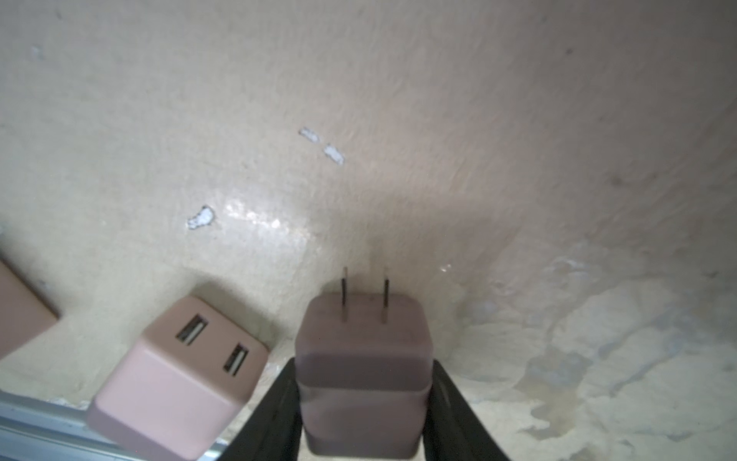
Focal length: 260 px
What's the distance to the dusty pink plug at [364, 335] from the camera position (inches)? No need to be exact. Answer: 3 in.
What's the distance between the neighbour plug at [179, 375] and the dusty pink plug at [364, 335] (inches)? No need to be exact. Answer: 2 in.
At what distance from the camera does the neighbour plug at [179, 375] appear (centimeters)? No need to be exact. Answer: 8 cm.
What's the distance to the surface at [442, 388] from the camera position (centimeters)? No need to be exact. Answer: 8 cm.
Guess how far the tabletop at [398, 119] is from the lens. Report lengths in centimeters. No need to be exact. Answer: 8 cm.
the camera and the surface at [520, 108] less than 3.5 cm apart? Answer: No.
